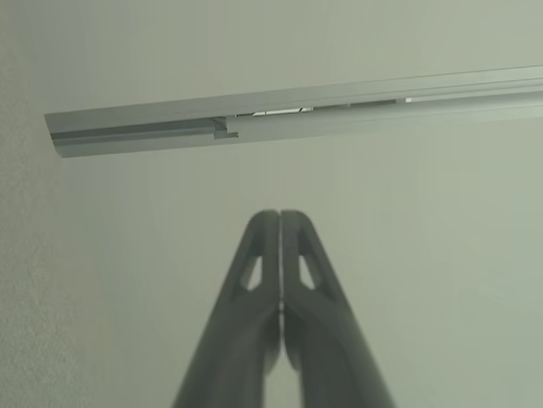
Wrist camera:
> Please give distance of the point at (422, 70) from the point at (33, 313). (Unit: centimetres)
57.3 cm
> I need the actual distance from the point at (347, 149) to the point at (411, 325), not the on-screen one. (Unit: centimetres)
38.1 cm
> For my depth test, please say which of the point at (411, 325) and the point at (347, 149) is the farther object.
The point at (411, 325)
